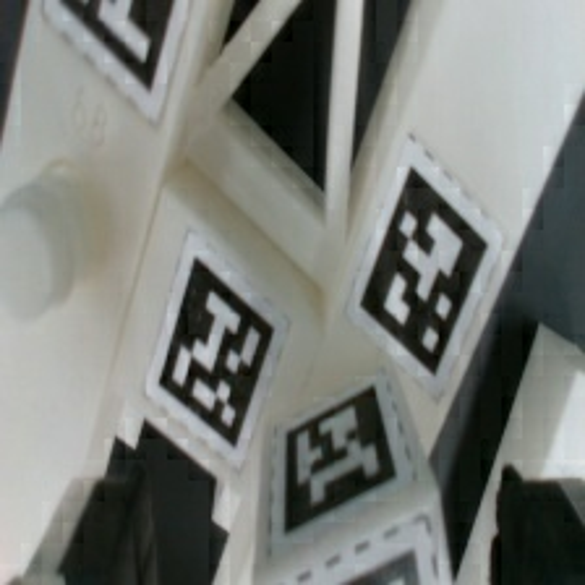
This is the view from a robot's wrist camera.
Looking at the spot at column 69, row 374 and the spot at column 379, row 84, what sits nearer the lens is the spot at column 69, row 374.
